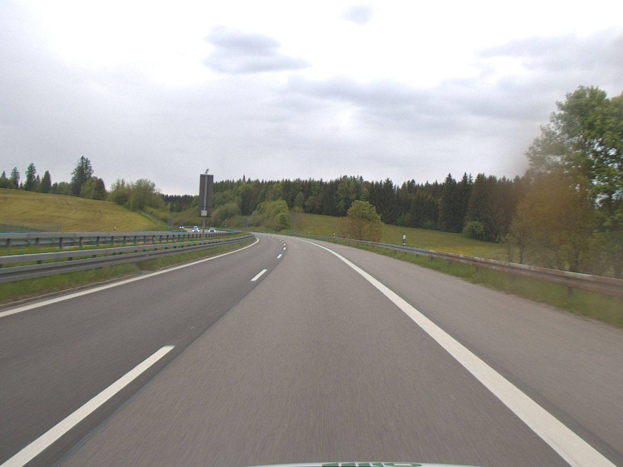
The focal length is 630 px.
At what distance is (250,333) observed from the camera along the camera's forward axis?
9591mm

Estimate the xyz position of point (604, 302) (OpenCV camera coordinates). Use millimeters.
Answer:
(5691, 1292, 11995)

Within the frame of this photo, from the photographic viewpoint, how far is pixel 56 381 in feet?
21.4

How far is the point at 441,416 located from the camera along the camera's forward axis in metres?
5.20

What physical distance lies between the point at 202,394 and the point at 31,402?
4.99 feet

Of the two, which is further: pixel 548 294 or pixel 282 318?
pixel 548 294

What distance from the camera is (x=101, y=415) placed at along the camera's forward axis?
5352mm

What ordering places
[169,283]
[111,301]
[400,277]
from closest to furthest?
[111,301] < [169,283] < [400,277]

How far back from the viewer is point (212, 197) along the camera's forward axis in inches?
1971

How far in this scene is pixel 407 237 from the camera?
37.8 m

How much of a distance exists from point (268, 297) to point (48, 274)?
224 inches

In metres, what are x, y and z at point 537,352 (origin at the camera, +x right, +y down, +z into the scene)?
(2.89, 1.45, 7.93)

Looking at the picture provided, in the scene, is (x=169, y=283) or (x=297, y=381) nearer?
(x=297, y=381)

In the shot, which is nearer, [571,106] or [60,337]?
[60,337]

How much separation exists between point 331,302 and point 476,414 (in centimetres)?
850

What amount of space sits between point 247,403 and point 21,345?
4481 mm

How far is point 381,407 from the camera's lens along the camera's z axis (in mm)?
5559

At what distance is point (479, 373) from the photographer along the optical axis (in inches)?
266

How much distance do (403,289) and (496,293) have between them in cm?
240

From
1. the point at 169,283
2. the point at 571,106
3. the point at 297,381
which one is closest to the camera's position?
the point at 297,381

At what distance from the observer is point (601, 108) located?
22.9 meters

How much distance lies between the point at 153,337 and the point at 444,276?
1442 centimetres

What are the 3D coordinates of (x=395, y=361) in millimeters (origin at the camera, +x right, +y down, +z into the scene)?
(1005, 1460, 7500)
